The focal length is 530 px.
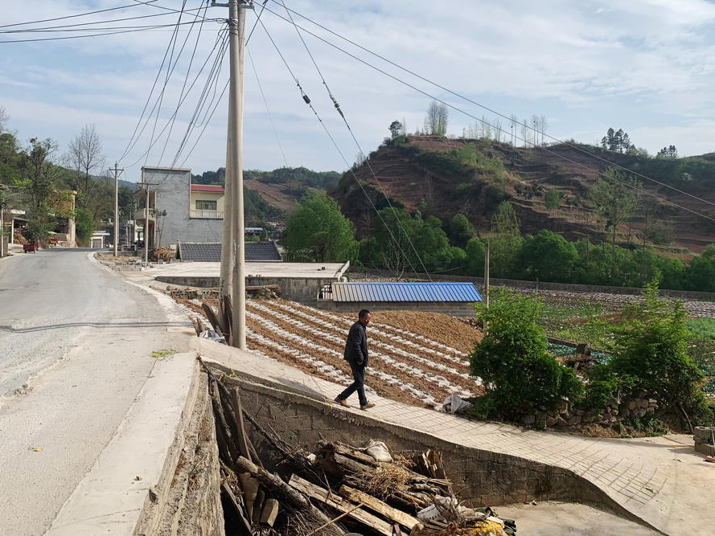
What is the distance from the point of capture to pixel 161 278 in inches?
851

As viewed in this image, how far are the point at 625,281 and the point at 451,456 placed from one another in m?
45.5

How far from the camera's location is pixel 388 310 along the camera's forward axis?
66.2 ft

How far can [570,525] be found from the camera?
6273 mm

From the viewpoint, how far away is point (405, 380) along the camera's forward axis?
34.8 ft

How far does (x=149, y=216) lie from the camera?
42401 millimetres

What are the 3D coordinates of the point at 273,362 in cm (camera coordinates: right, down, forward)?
(-149, 166, 946)

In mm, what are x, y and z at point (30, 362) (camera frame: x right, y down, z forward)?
(-4352, 1252, 7166)

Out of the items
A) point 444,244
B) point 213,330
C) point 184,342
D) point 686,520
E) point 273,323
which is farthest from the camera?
point 444,244

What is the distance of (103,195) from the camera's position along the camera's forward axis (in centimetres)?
7987

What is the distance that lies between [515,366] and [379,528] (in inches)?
170

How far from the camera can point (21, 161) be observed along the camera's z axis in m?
52.9

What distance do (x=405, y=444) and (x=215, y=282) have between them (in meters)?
15.5

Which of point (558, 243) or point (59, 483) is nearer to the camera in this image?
point (59, 483)

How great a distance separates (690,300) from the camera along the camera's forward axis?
38.3 meters

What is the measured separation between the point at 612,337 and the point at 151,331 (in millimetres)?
8705

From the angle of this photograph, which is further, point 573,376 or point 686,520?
point 573,376

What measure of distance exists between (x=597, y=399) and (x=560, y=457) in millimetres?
1928

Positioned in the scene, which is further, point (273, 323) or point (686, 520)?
point (273, 323)

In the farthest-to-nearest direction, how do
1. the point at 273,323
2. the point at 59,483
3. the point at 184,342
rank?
the point at 273,323 → the point at 184,342 → the point at 59,483

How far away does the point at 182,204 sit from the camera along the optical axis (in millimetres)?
44785

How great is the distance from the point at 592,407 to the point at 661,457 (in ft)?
4.01

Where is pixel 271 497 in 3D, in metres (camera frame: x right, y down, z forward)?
(-0.86, 2.29, 5.35)
